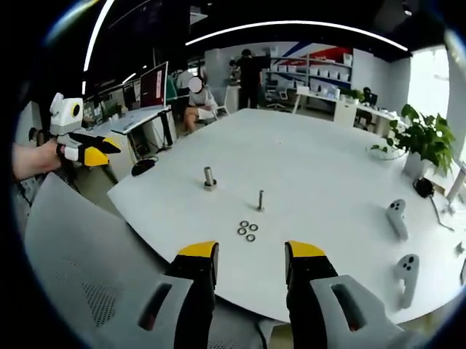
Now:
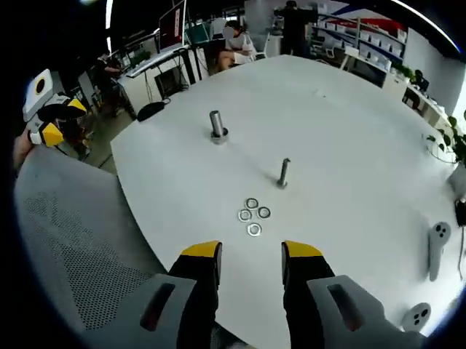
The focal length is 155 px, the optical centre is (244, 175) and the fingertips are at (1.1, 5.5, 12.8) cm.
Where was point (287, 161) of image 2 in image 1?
[262, 191]
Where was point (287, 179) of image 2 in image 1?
[264, 206]
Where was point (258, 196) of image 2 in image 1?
[247, 218]
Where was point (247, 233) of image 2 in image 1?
[246, 241]
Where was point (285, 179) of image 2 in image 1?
[262, 205]
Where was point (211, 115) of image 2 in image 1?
[205, 171]
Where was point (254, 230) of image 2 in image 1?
[250, 239]
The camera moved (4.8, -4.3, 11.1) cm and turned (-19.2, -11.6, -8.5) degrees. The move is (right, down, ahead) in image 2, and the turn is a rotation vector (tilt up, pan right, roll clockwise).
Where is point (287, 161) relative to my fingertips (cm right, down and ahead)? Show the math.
In image 1: (262, 191)
Lens distortion: small
Corrected for the turn = (262, 191) rotated by (19.2, 11.6, 8.5) degrees = (297, 143)
Parallax in y = 143 − 161 = -18 px
Pixels from centre = 143 − 175 = -32 px
Depth = (focal length × move down − pixels from centre × move ahead) / parallax = (155 × (-4.3) − (-32) × 11.1) / (-18) = (-666.5 − (-355.2)) / (-18) = -311.3 / (-18) = 17.3 cm
Right of the camera ≈ 4.9 cm
Down from the camera ≈ -1.7 cm
Offset = (right, down, depth) − fingertips = (4.9, -1.7, 17.3) − (1.1, 5.5, 12.8) = (3.8, -7.2, 4.5) cm
Between the fingers? no
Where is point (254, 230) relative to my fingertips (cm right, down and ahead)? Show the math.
In image 1: (250, 239)
Lens distortion: small
Corrected for the turn = (250, 239) rotated by (19.2, 11.6, 8.5) degrees = (275, 187)
Parallax in y = 187 − 230 = -43 px
Pixels from centre = 187 − 175 = 12 px
Depth = (focal length × move down − pixels from centre × move ahead) / parallax = (155 × (-4.3) − 12 × 11.1) / (-43) = (-666.5 − 133.2) / (-43) = -799.7 / (-43) = 18.6 cm
Right of the camera ≈ 1.2 cm
Down from the camera ≈ 6.9 cm
Offset = (right, down, depth) − fingertips = (1.2, 6.9, 18.6) − (1.1, 5.5, 12.8) = (0.1, 1.4, 5.8) cm
Between the fingers? no
